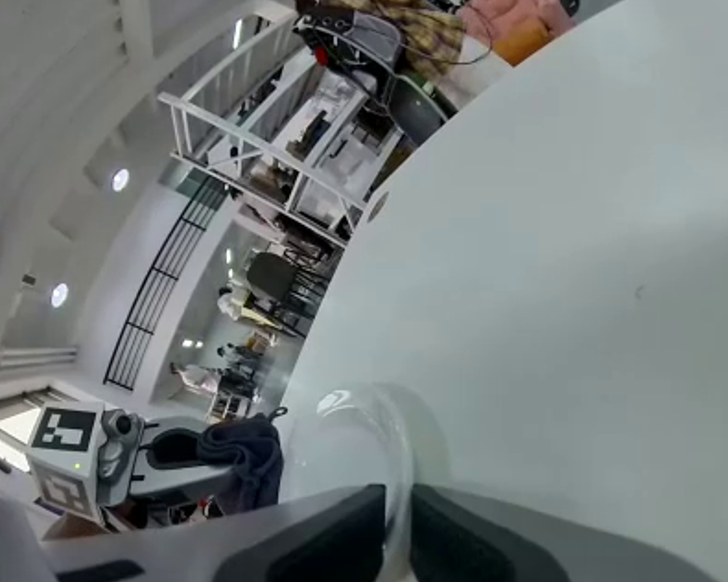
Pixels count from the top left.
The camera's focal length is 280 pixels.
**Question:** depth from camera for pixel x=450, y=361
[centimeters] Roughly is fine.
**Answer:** 15 centimeters.

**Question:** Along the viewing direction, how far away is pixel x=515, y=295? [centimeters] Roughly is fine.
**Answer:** 14 centimeters.

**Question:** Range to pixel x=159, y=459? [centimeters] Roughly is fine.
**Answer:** 20 centimeters.

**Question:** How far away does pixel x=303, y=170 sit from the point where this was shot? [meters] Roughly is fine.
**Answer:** 1.72 meters.

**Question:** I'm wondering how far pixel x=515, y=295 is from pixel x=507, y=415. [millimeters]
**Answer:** 64 millimeters.

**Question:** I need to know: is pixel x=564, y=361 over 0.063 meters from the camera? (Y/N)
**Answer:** Y.

